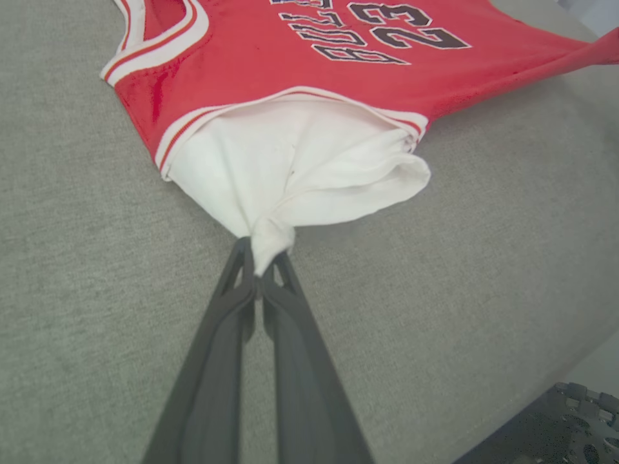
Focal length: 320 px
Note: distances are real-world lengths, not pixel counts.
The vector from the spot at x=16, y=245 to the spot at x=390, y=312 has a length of twenty centimetres.
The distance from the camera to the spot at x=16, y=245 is fourteen centimetres.
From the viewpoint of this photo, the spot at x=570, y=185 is twenty-eight centimetres away.
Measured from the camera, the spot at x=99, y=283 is fifteen centimetres away.
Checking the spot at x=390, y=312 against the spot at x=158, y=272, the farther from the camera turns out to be the spot at x=390, y=312.
